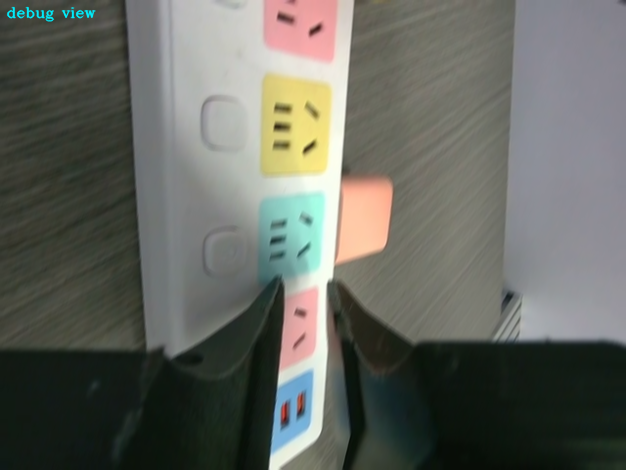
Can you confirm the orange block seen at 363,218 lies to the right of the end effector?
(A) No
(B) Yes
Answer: B
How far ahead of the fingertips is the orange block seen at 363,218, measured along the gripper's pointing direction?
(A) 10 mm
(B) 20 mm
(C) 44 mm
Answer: C
